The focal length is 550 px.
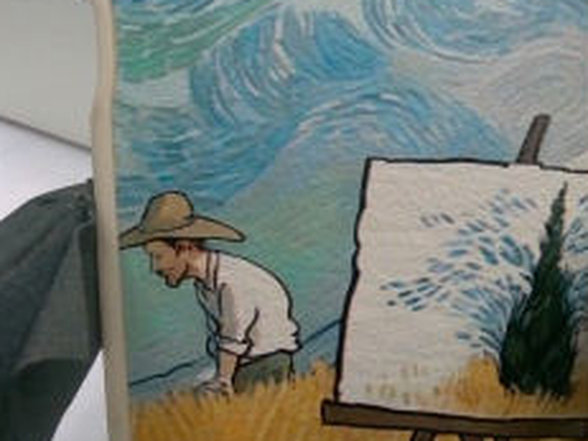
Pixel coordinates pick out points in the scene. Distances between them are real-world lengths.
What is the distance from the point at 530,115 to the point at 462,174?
1.3cm

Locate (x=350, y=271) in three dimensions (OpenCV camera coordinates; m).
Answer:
(0.008, 0.007, 0.079)

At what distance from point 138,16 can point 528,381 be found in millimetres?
77

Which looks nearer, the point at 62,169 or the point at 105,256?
the point at 105,256

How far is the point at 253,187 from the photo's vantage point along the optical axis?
0.259 ft

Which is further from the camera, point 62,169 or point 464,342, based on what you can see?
point 62,169

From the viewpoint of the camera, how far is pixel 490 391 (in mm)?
80

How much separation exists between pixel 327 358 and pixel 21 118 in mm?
328

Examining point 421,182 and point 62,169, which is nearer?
point 421,182

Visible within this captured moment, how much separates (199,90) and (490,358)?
2.24 inches

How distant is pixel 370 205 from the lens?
7.9 cm

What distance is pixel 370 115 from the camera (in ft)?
0.258

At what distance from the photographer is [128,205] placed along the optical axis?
0.080 metres

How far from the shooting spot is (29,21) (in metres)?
0.307

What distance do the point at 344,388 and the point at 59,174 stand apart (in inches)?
11.09

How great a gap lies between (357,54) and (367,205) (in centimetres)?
2.1

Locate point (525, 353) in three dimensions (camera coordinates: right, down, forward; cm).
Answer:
(3.5, 2.0, 7.9)

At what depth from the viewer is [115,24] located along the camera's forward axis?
0.079 m

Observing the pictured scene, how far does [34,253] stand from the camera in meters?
0.071

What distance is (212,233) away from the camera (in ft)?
0.260

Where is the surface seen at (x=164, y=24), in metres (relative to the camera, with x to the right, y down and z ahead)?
(-0.018, -0.027, 0.079)
